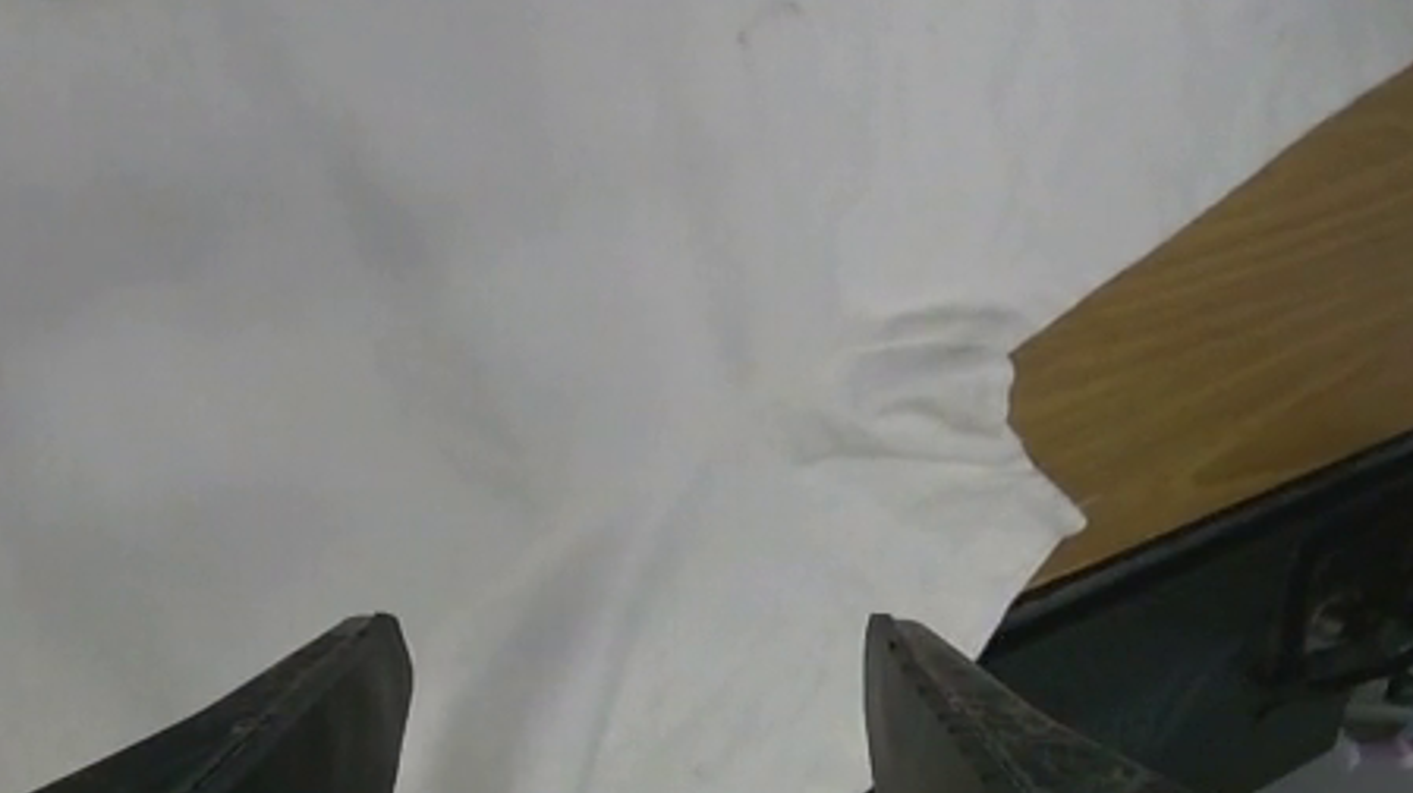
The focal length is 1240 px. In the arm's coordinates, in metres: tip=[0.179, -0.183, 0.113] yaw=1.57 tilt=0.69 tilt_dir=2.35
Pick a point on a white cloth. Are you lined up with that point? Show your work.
White cloth: pixel (536, 212)
Where the gripper would land if it went straight down: (372, 395)
Offset right in the picture ≈ 0.036 m
Offset up in the picture ≈ 0.030 m
Picture right, in the arm's axes = (cos(yaw), sin(yaw)) = (cos(1.57), sin(1.57)) = (0.001, 1.000)
Picture up, in the arm's axes = (-sin(yaw), cos(yaw)) = (-1.000, 0.001)
Move = offset right · picture right + offset up · picture up = 0.036 · (0.001, 1.000) + 0.030 · (-1.000, 0.001) = (-0.030, 0.036) m
Goal = tip + move = (0.179, -0.183) + (-0.030, 0.036) = (0.149, -0.147) m
Distance to move = √((-0.030)² + 0.036²) = 0.047 m
Lined up (within 0.02 m)? 0.047 ≥ 0.02, so no
